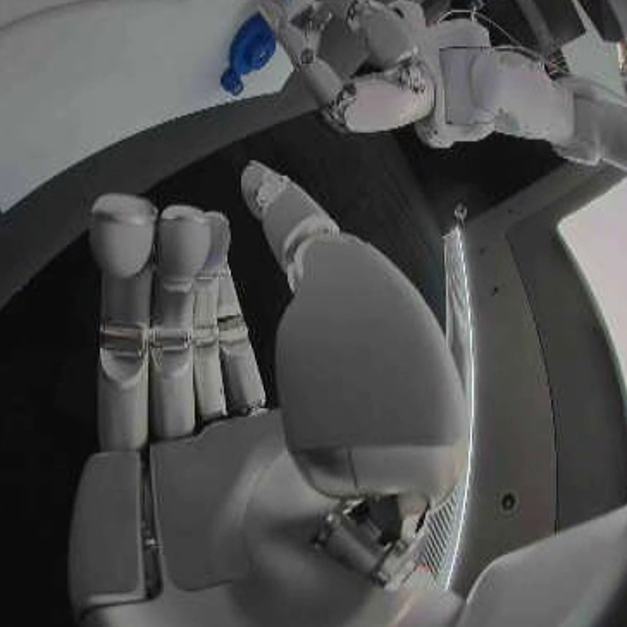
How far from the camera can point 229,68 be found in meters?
0.172

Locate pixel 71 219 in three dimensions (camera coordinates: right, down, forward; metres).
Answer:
(-0.242, -0.070, 0.140)

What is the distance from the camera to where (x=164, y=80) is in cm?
12.1

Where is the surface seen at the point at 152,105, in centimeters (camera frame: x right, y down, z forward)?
(-13.3, -14.2, 13.1)

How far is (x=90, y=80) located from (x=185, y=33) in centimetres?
7.6

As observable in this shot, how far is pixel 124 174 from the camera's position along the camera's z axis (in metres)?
0.178

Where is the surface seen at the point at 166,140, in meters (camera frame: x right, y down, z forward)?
(-0.168, -0.162, 0.201)

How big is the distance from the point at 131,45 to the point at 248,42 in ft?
0.384

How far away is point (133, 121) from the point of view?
12.6cm

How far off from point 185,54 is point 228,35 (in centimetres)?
4.5

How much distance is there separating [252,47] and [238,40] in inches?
0.78

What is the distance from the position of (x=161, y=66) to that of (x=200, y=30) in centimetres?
3.9

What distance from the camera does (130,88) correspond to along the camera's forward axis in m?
0.099

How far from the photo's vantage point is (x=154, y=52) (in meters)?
0.092

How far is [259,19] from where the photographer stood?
0.136 meters

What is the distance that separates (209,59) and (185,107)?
0.051 m

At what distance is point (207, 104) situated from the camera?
195mm

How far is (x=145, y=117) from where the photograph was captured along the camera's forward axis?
135mm
